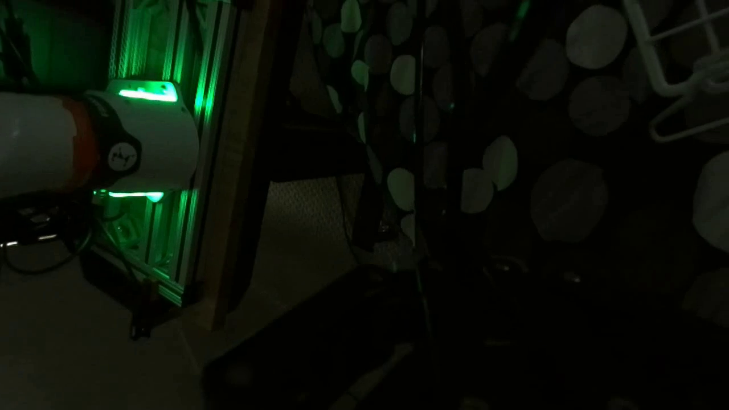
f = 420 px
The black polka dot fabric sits 40.5 centimeters from the camera.
